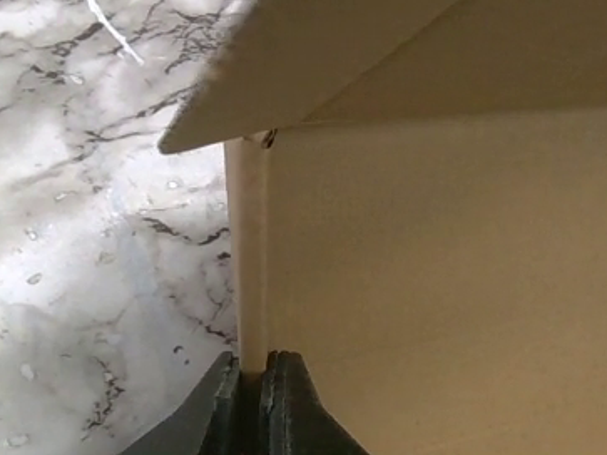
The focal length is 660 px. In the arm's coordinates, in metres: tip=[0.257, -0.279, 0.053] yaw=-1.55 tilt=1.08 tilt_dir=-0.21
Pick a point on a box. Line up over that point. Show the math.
Box: pixel (512, 106)
Where the gripper would land: (207, 372)
Error right in the picture ≈ 0.060 m
Error up in the picture ≈ 0.066 m
Picture right, in the arm's axes = (cos(yaw), sin(yaw)) = (cos(-1.55), sin(-1.55)) = (0.021, -1.000)
Picture up, in the arm's axes = (-sin(yaw), cos(yaw)) = (1.000, 0.021)
Move = error right × picture right + error up × picture up = 0.060 × (0.021, -1.000) + 0.066 × (1.000, 0.021) = (0.067, -0.059) m
New position = tip + move = (0.257, -0.279) + (0.067, -0.059) = (0.324, -0.338) m
Length of the move = √(0.067² + (-0.059)²) = 0.089 m
Lined up already (within 0.02 m)? 0.089 ≥ 0.02, so no
